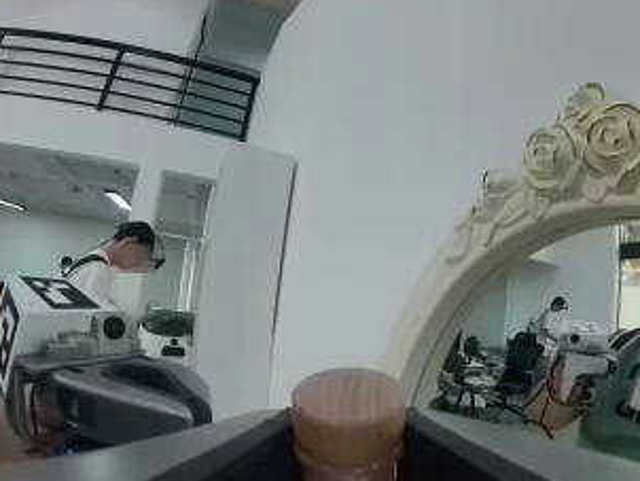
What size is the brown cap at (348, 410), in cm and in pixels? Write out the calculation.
Real span: about 3.4 cm
Edge pixels: (348, 367), (348, 471)
Span in the image = 471 - 367 = 104 px
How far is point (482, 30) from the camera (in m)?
0.329
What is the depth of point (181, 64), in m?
2.728
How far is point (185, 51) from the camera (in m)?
2.814
